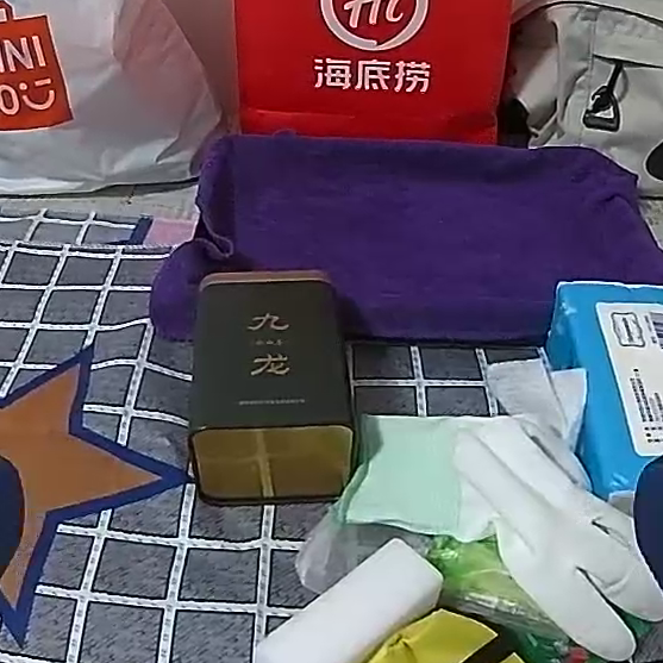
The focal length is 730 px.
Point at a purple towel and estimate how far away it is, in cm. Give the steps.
Position in the image: (438, 242)
Endpoints: (195, 235), (655, 243)
Size in pixels = √((655 - 195)² + (243 - 235)²) = 460 px
Physical size ≈ 34.3 cm
Distance from the camera = focal length · physical size / size in pixels = 730 · 34.3 / 460 = 54.4 cm
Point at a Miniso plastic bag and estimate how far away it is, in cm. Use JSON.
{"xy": [55, 69], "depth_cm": 49.9}
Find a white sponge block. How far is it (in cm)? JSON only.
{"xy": [306, 661], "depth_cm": 25.5}
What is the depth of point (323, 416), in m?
0.338
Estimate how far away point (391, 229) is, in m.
0.569
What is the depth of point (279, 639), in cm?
26.1
